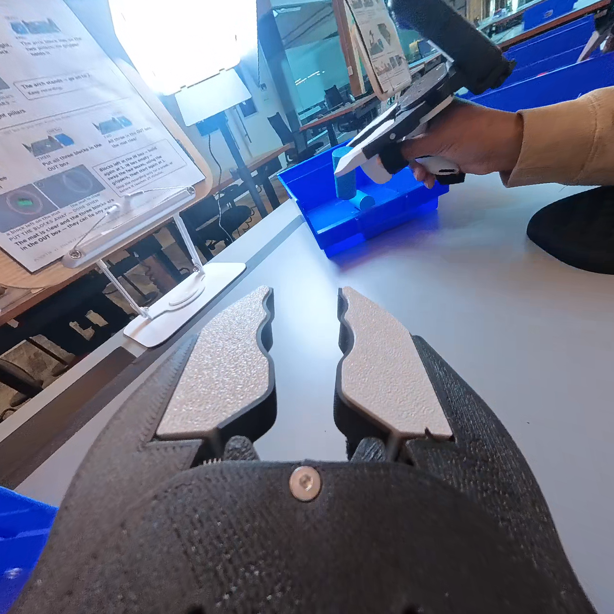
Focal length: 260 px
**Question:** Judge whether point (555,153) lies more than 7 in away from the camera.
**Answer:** Yes

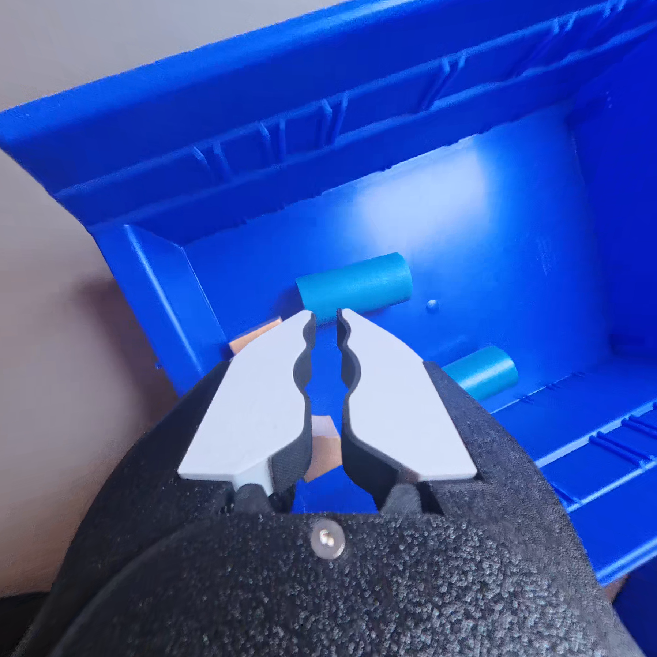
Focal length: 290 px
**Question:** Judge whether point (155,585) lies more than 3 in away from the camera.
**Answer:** No

